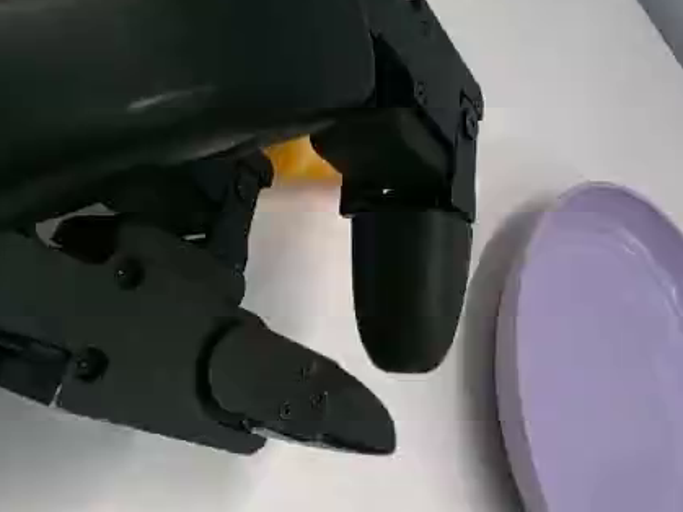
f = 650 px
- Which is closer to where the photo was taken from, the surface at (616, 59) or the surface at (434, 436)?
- The surface at (434, 436)
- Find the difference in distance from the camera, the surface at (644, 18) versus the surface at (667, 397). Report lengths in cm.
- Roughly 11.4 cm
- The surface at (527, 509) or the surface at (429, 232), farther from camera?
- The surface at (527, 509)
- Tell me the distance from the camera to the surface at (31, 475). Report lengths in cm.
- Roughly 15.0 cm
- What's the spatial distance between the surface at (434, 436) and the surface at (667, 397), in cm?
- Roughly 15.8 cm
